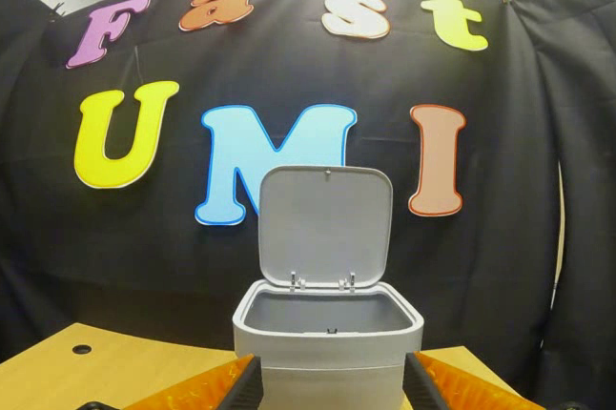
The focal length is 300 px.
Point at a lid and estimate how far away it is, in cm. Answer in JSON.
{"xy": [324, 203], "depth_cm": 42.4}
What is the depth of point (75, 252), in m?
0.573
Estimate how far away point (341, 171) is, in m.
0.412
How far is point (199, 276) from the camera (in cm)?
62.9
